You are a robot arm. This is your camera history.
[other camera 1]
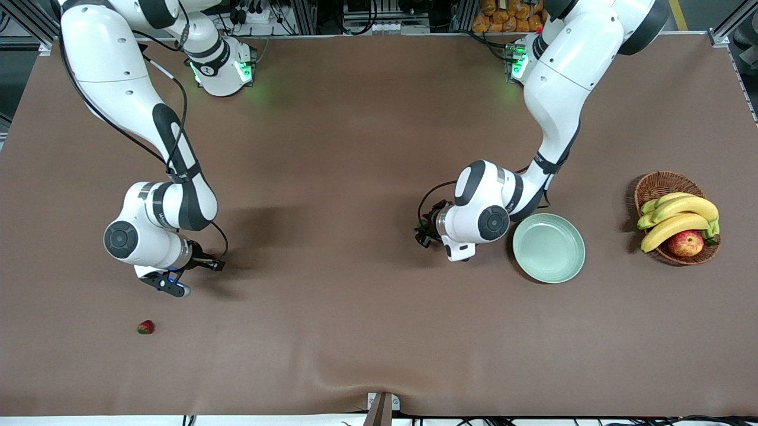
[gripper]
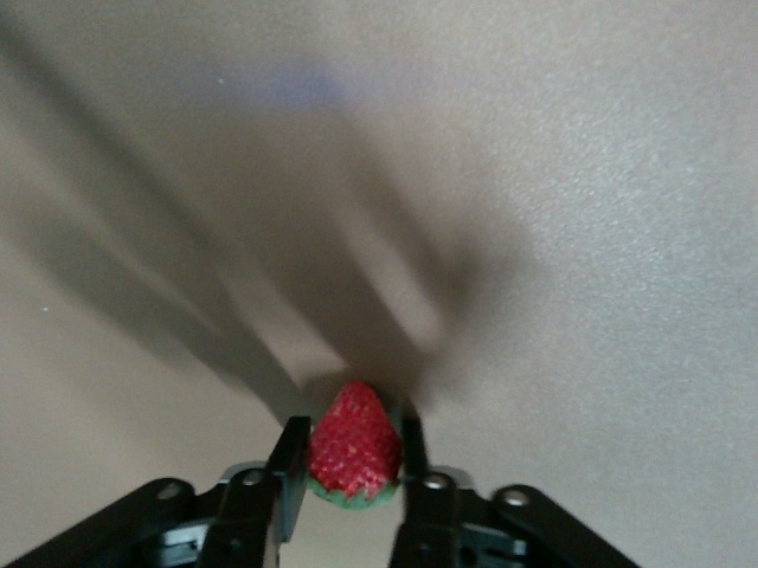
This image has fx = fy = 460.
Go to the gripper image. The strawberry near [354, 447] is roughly 28 mm across.
